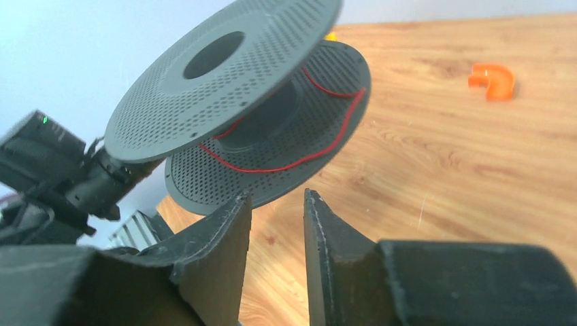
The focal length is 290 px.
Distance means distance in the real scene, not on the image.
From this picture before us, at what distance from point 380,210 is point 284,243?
15.4cm

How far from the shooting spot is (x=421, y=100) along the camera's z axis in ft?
1.68

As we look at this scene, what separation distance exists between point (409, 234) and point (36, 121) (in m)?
0.43

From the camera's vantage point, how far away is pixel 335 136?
0.19m

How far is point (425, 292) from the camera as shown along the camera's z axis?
1.18 inches

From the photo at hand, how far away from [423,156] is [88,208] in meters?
0.44

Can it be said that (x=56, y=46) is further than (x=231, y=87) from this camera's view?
Yes

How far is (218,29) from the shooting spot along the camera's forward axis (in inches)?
9.53

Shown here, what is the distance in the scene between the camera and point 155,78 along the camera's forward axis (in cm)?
23.9

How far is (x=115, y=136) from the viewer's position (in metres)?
0.20

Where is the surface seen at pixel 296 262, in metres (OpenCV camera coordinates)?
(0.016, 0.149, 0.429)

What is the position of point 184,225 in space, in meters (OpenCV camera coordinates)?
(-0.211, 0.134, 0.605)

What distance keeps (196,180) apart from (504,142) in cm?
40.4

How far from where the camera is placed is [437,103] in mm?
490

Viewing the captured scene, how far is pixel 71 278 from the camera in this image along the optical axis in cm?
3.3

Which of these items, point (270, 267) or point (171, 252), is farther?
point (270, 267)

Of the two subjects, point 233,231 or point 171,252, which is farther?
point 233,231

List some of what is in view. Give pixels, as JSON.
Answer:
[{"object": "cable", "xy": [273, 170]}]
